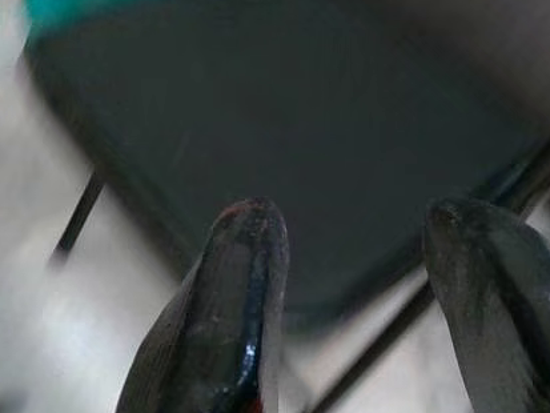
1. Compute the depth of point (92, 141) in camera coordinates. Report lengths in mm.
434 mm
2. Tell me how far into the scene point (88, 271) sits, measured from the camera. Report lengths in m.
0.851 m
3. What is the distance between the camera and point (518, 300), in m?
0.066 m
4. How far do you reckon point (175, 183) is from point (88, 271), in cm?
50.1 cm
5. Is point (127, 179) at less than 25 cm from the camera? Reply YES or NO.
NO
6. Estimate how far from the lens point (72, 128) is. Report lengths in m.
0.449 m
